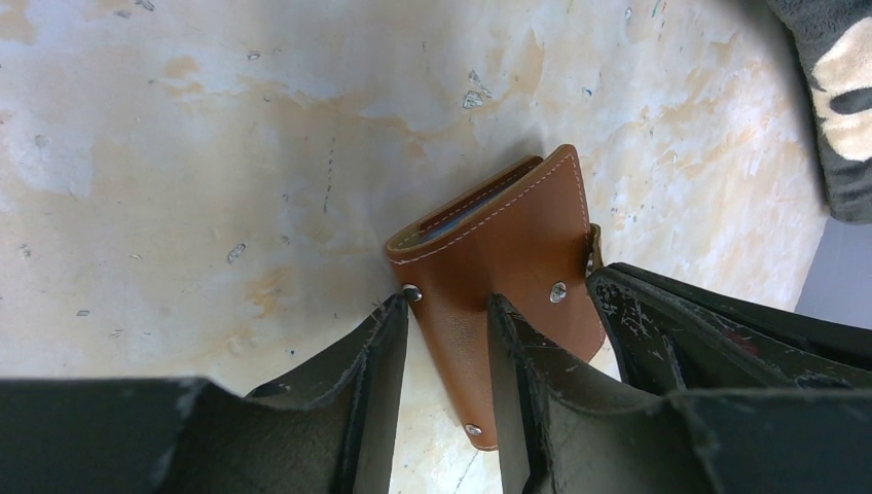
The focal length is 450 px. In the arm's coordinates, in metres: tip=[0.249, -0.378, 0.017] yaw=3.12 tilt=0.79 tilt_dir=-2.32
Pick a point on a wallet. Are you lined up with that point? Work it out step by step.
Wallet: pixel (507, 242)
Going straight down, the gripper lands at: (443, 304)
Error right in the picture ≈ 0.021 m
Error up in the picture ≈ 0.020 m
Picture right, in the arm's axes = (cos(yaw), sin(yaw)) = (cos(3.12), sin(3.12)) = (-1.000, 0.022)
Picture up, in the arm's axes = (-sin(yaw), cos(yaw)) = (-0.022, -1.000)
Move = error right × picture right + error up × picture up = 0.021 × (-1.000, 0.022) + 0.020 × (-0.022, -1.000) = (-0.021, -0.020) m
New position = tip + move = (0.249, -0.378) + (-0.021, -0.020) = (0.228, -0.398) m
Distance to move = √((-0.021)² + (-0.020)²) = 0.029 m
Lined up (within 0.02 m)? 0.029 ≥ 0.02, so no
